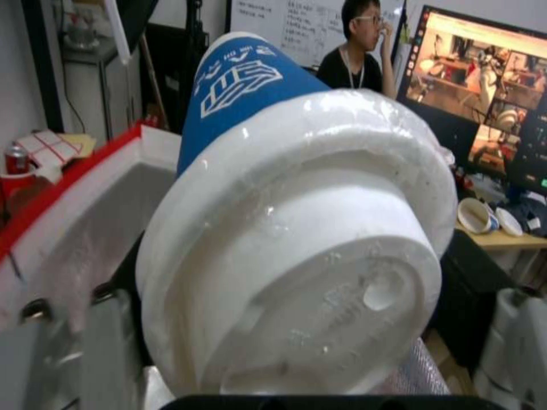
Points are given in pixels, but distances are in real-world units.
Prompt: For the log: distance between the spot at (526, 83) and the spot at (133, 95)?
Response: around 233.0 centimetres

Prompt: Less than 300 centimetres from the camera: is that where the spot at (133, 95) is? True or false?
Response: true

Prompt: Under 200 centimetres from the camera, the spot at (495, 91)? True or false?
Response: true

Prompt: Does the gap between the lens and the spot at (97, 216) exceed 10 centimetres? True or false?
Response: true

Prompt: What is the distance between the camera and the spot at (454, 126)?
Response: around 107.6 centimetres

